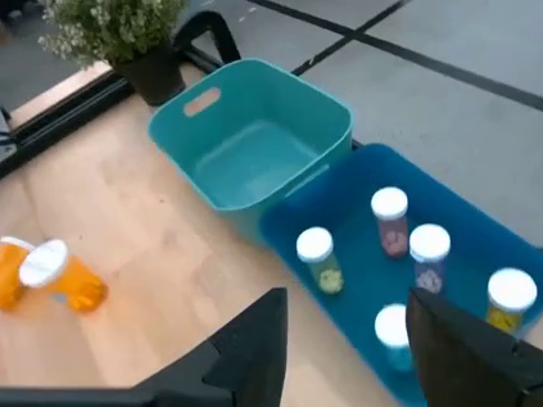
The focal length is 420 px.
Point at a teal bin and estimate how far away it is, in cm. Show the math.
Location: (250, 132)
Endpoints: (196, 190), (303, 81)
Size in pixels = √((303 - 196)² + (190 - 81)²) = 153 px
True size ≈ 16.5 cm
Distance from the camera = focal length × true size / size in pixels = 420 × 16.5 / 153 = 45.3 cm
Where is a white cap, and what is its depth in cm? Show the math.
Location: (428, 236)
Endpoints: (410, 243), (449, 243)
Size in pixels = 449 - 410 = 39 px
True size ≈ 2.5 cm
Distance from the camera = focal length × true size / size in pixels = 420 × 2.5 / 39 = 26.9 cm
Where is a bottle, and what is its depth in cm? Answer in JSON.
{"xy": [313, 243], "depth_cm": 30.1}
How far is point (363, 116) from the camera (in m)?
1.78
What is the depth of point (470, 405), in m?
0.07
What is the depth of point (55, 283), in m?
0.36
